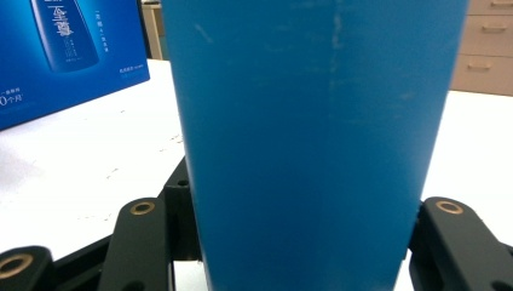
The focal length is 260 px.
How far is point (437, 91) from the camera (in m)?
0.046
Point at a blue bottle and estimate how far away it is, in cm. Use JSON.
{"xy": [64, 35], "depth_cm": 33.5}
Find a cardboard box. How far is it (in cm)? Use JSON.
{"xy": [74, 51], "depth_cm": 34.8}
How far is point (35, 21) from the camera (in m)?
0.305
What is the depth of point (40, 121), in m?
0.323
